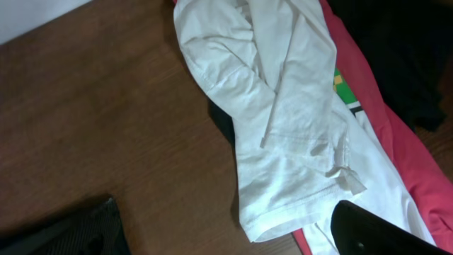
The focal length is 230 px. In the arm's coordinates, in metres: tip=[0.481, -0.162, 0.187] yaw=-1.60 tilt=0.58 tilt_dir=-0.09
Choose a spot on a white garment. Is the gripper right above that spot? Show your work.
White garment: at (257, 45)
Spot straight below the gripper: (218, 178)
Offset right in the image ≈ 0.043 m
Offset up in the image ≈ 0.155 m
Image right, in the arm's axes = (cos(yaw), sin(yaw)) = (cos(-1.60), sin(-1.60)) = (-0.029, -1.000)
Image up, in the arm's axes = (-sin(yaw), cos(yaw)) = (1.000, -0.029)
Move = offset right × image right + offset up × image up = 0.043 × (-0.029, -1.000) + 0.155 × (1.000, -0.029) = (0.154, -0.047) m
New position = tip + move = (0.481, -0.162) + (0.154, -0.047) = (0.635, -0.209) m
Distance to move = √(0.154² + (-0.047)²) = 0.161 m
Lined up (within 0.02 m)? 0.161 ≥ 0.02, so no
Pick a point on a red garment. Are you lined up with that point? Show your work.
Red garment: at (428, 185)
Spot straight below the gripper: (218, 178)
Offset right in the image ≈ 0.244 m
Offset up in the image ≈ -0.005 m
Image right, in the arm's axes = (cos(yaw), sin(yaw)) = (cos(-1.60), sin(-1.60)) = (-0.029, -1.000)
Image up, in the arm's axes = (-sin(yaw), cos(yaw)) = (1.000, -0.029)
Move = offset right × image right + offset up × image up = 0.244 × (-0.029, -1.000) + (-0.005) × (1.000, -0.029) = (-0.012, -0.244) m
New position = tip + move = (0.481, -0.162) + (-0.012, -0.244) = (0.469, -0.406) m
Distance to move = √((-0.012)² + (-0.244)²) = 0.244 m
Lined up (within 0.02 m)? 0.244 ≥ 0.02, so no
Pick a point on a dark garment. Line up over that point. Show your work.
Dark garment: at (400, 29)
Spot straight below the gripper: (218, 178)
Offset right in the image ≈ 0.240 m
Offset up in the image ≈ 0.196 m
Image right, in the arm's axes = (cos(yaw), sin(yaw)) = (cos(-1.60), sin(-1.60)) = (-0.029, -1.000)
Image up, in the arm's axes = (-sin(yaw), cos(yaw)) = (1.000, -0.029)
Move = offset right × image right + offset up × image up = 0.240 × (-0.029, -1.000) + 0.196 × (1.000, -0.029) = (0.189, -0.246) m
New position = tip + move = (0.481, -0.162) + (0.189, -0.246) = (0.670, -0.408) m
Distance to move = √(0.189² + (-0.246)²) = 0.310 m
Lined up before moving (within 0.02 m)? 0.310 ≥ 0.02, so no
